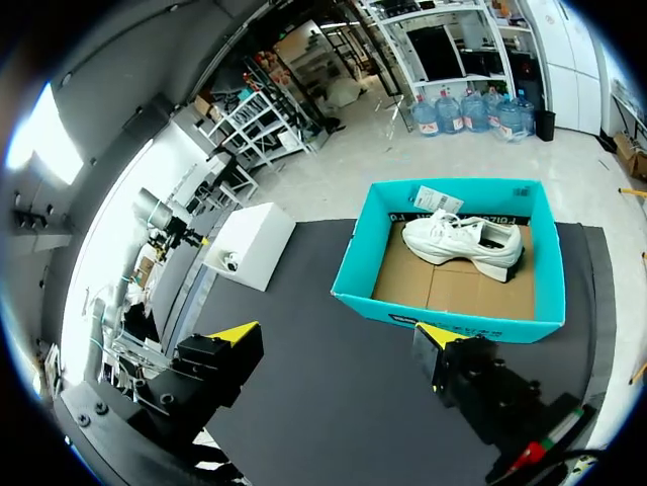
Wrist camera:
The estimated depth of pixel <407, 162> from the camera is 1.95 m.
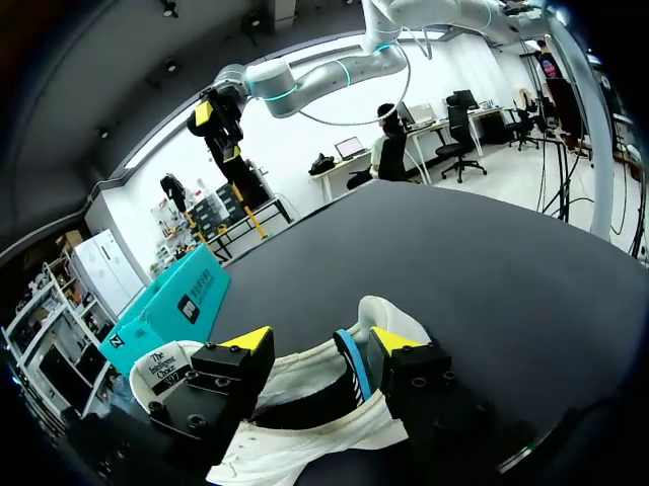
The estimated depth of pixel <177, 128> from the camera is 2.31 m.
